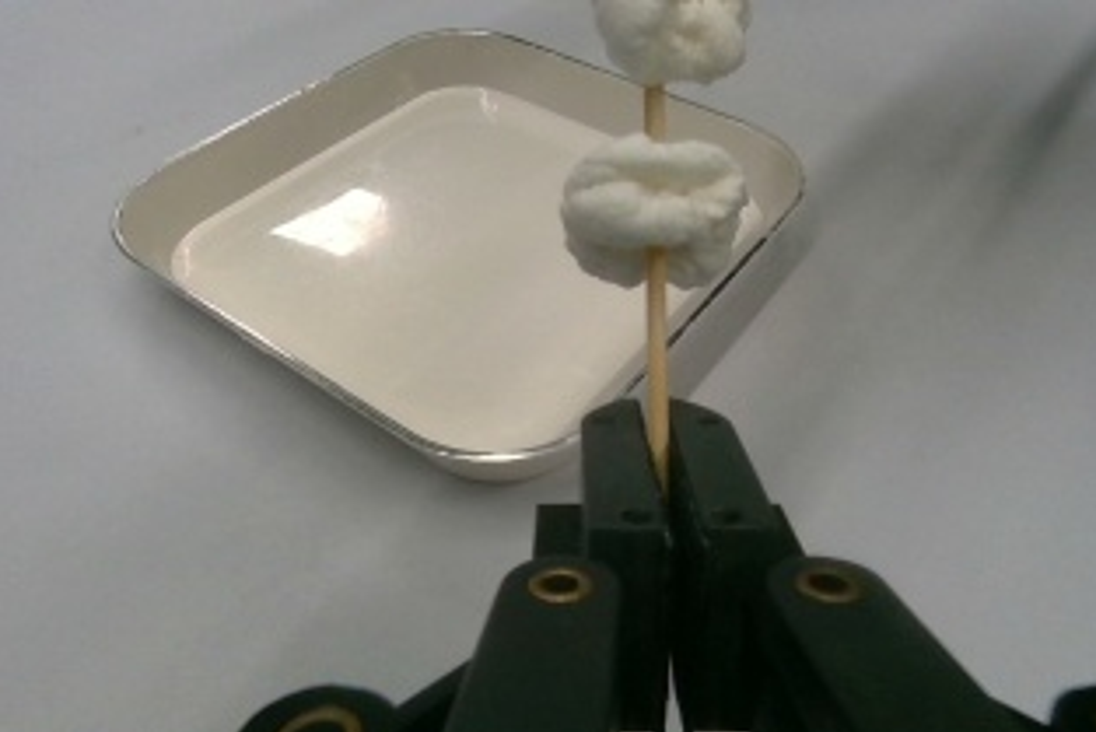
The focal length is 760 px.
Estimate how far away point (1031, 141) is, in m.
0.27
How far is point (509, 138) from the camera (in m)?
0.26
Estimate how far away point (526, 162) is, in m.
0.25
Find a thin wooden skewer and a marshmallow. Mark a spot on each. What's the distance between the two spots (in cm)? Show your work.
Thin wooden skewer: at (656, 429), depth ~ 9.5 cm
Marshmallow: at (656, 194), depth ~ 9.7 cm
Offset in the image plane ~ 3.0 cm
Depth offset = 9.7 - 9.5 = 0.2 cm
Total distance = sqrt(offset in the image plane**2 + depth offset**2) = sqrt(3.0**2 + 0.2**2) = 3.0 cm
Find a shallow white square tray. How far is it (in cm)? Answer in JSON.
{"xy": [351, 222], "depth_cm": 22.4}
